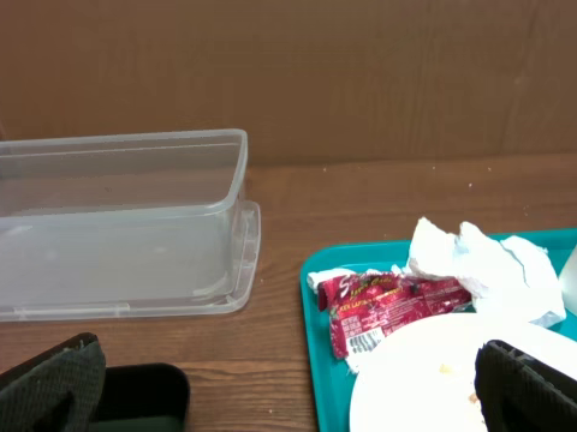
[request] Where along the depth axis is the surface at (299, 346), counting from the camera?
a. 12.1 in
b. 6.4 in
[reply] a.
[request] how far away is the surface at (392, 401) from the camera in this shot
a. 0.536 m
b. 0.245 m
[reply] b.
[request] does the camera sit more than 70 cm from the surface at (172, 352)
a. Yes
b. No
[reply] b.
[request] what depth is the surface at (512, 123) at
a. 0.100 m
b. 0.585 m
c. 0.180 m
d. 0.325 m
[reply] b.
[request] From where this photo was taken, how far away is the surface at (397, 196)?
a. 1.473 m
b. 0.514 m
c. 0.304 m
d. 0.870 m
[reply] b.
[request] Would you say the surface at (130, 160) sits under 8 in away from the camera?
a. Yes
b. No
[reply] b.
